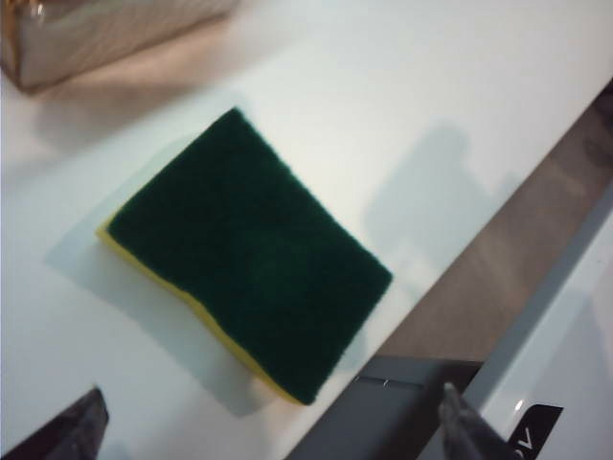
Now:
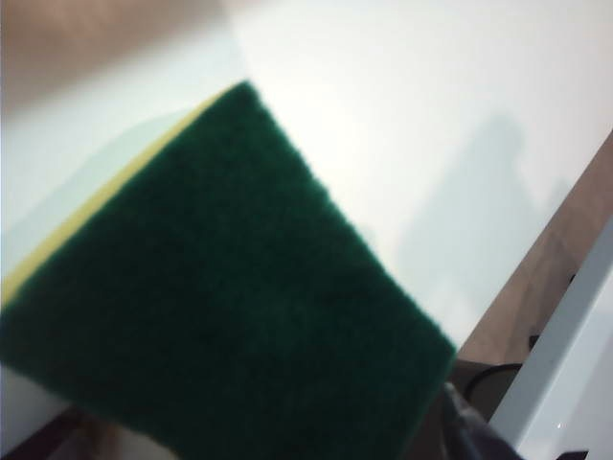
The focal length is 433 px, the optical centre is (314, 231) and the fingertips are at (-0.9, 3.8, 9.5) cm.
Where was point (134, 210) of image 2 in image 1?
[177, 172]
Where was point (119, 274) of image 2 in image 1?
[174, 204]
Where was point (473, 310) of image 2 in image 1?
[432, 267]
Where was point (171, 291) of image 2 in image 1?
[200, 216]
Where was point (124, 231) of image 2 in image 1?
[176, 182]
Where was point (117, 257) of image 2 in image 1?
[173, 195]
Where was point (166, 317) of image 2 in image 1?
[198, 229]
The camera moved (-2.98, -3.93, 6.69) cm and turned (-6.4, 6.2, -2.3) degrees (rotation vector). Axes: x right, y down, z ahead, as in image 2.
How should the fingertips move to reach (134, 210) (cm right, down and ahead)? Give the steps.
Same point in image 1: (177, 172)
Lens distortion: small
Without the rotation = (177, 172) rotated by (6.4, -6.2, 2.3) degrees = (123, 111)
Shift in y = 111 − 210 = -99 px
Pixels from centre = 111 − 231 = -120 px
Depth = (focal length × move down − pixels from centre × move ahead) / shift = (433 × (-3.93) − (-120) × 6.69) / (-99) = (-1701.69 − (-802.8)) / (-99) = -898.89 / (-99) = 9.1 cm
Right of the camera = (x − centre x) × depth / focal length = (134 − 314) × 9.1 / 433 = -3.8 cm
Down from the camera = (y − centre y) × depth / focal length = (210 − 231) × 9.1 / 433 = -0.4 cm
From the fingertips = (right, down, depth) − fingertips = (-3.8, -0.4, 9.1) − (-0.9, 3.8, 9.5) = (-2.9, -4.2, -0.4) cm
Between the fingers? no
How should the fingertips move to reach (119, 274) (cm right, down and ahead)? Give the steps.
Same point in image 1: (174, 204)
Lens distortion: small
Without the rotation = (174, 204) rotated by (6.4, -6.2, 2.3) degrees = (120, 146)
Shift in y = 146 − 274 = -128 px
Pixels from centre = 146 − 231 = -85 px
Depth = (focal length × move down − pixels from centre × move ahead) / shift = (433 × (-3.93) − (-85) × 6.69) / (-128) = (-1701.69 − (-568.65)) / (-128) = -1133.04 / (-128) = 8.9 cm
Right of the camera = (x − centre x) × depth / focal length = (119 − 314) × 8.9 / 433 = -4.0 cm
Down from the camera = (y − centre y) × depth / focal length = (274 − 231) × 8.9 / 433 = 0.9 cm
From the fingertips = (right, down, depth) − fingertips = (-4.0, 0.9, 8.9) − (-0.9, 3.8, 9.5) = (-3.1, -2.9, -0.6) cm
Between the fingers? no
